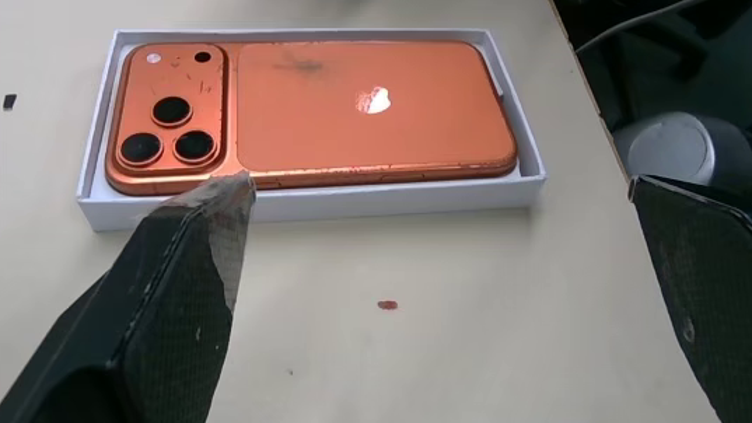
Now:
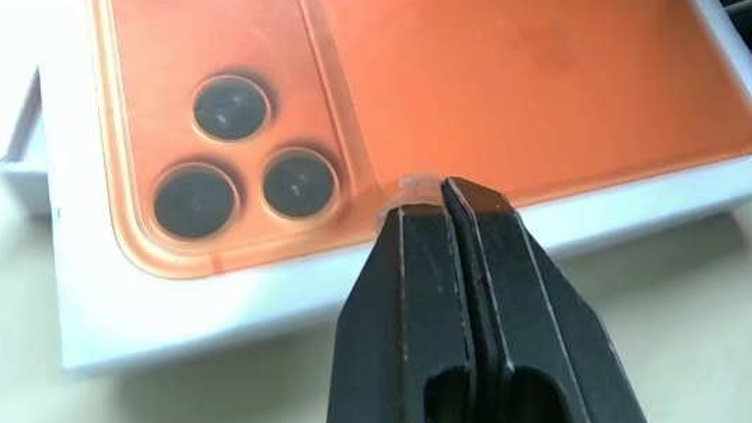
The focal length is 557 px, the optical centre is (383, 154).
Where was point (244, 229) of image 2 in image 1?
moved
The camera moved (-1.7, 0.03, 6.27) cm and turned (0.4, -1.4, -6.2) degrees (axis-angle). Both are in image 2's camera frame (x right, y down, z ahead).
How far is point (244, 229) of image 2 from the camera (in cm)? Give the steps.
Match in image 1: it moved, so can't triangulate
Depth by eye ≈ 10.7 cm
